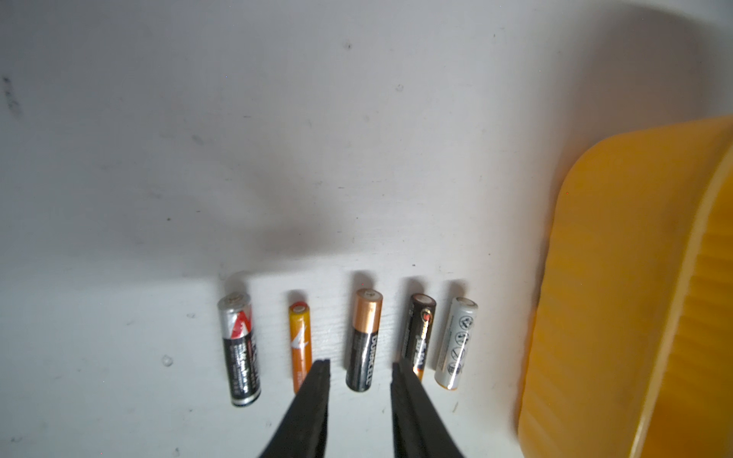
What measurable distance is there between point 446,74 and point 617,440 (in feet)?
0.575

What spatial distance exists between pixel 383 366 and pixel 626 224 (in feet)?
0.443

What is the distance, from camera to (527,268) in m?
0.161

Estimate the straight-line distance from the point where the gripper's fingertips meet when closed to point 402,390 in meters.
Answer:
0.018

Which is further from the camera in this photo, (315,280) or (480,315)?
(480,315)

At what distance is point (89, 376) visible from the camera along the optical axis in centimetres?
11.1

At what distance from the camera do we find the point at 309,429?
0.217 feet

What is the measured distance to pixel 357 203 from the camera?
126 millimetres

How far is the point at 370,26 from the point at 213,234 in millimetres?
110

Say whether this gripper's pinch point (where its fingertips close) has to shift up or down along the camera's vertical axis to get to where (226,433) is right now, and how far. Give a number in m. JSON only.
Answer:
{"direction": "down", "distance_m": 0.050}

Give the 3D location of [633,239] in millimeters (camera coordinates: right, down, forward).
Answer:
(117, 6, 111)

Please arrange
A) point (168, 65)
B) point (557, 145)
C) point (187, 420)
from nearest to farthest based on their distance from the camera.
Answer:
1. point (168, 65)
2. point (187, 420)
3. point (557, 145)

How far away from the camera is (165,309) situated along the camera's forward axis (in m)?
0.113

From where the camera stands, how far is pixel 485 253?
0.495 ft

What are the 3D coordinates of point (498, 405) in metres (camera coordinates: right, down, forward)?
(0.094, 0.118, 0.179)

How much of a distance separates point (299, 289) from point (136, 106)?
9.5 centimetres

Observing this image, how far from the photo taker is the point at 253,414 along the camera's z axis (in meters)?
0.134

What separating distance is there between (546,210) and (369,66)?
0.425ft

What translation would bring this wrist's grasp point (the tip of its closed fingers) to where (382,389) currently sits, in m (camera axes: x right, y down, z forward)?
(0.011, 0.040, 0.056)

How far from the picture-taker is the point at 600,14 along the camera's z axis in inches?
5.53

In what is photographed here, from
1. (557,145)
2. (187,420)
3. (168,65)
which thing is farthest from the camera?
(557,145)

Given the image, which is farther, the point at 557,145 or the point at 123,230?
the point at 557,145

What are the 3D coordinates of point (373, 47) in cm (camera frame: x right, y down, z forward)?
(0.4, -7.4, 11.5)

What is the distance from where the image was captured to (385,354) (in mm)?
148

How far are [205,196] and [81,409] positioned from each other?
0.104 metres

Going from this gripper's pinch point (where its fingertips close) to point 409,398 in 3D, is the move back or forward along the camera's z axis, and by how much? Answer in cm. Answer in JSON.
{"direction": "back", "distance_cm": 2.1}
